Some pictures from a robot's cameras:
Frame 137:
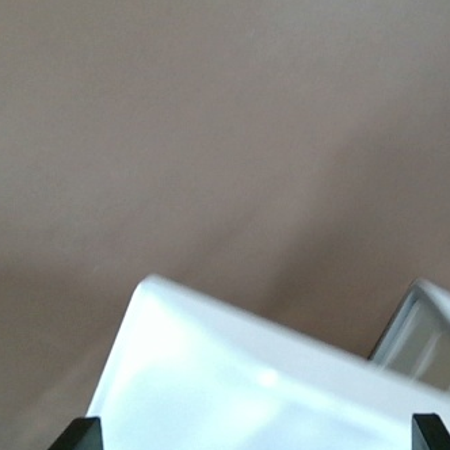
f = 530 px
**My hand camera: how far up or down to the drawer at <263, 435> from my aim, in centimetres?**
down: 5.3

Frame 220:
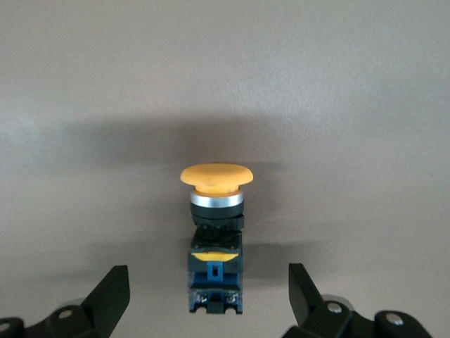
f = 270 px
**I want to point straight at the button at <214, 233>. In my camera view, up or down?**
up

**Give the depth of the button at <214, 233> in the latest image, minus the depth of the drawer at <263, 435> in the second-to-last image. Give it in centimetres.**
-11.3

